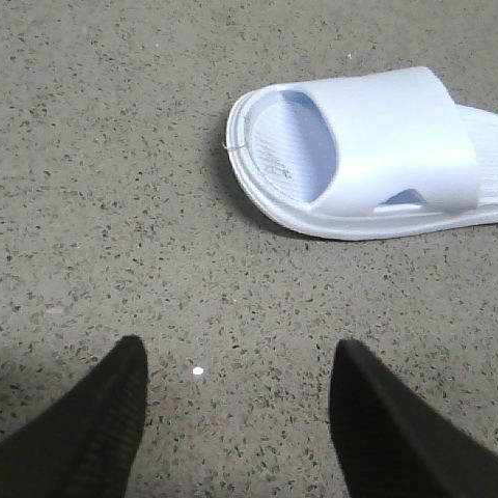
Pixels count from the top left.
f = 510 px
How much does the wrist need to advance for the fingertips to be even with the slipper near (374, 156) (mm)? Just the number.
145
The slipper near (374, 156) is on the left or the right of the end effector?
right
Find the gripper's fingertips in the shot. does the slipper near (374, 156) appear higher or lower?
higher
